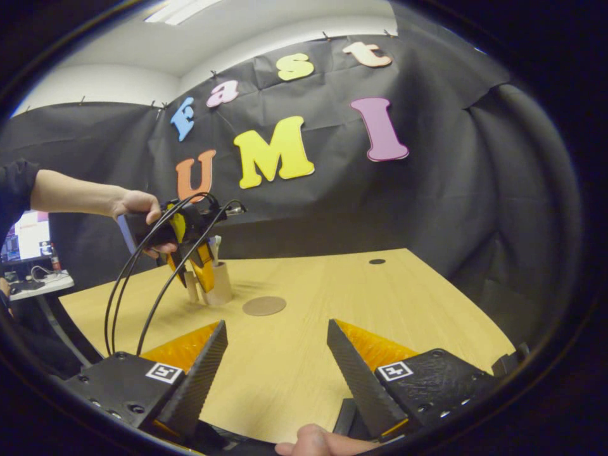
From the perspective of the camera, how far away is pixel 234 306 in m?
0.38

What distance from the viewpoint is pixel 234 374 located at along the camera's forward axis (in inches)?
6.82

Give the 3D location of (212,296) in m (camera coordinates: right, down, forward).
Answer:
(-0.191, 0.167, 0.377)

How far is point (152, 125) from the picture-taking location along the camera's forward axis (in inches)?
43.21

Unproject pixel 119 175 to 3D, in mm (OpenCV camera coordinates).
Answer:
(-1258, -444, 918)

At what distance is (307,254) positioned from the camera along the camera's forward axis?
2.547 feet

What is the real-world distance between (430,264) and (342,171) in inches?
19.46

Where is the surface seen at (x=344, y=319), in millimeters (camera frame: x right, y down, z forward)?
(69, 165, 292)

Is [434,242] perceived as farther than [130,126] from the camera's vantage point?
No

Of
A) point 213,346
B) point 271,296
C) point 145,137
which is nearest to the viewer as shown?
point 213,346

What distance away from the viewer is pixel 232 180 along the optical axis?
0.85m

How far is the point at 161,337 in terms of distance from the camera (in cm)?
23.7

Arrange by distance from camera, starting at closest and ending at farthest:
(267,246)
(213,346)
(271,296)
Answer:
(213,346), (271,296), (267,246)

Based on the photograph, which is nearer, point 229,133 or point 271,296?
point 271,296

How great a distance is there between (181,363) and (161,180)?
4.560 ft

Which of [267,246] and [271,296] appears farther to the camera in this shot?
[267,246]

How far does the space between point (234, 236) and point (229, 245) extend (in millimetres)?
57

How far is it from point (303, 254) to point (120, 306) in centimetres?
66.8

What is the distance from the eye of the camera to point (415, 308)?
27.6 centimetres

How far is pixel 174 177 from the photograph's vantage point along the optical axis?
1009 millimetres

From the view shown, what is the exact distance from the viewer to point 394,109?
57.8 centimetres

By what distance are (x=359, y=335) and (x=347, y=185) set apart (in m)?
0.63

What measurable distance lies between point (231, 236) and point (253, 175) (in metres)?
0.32
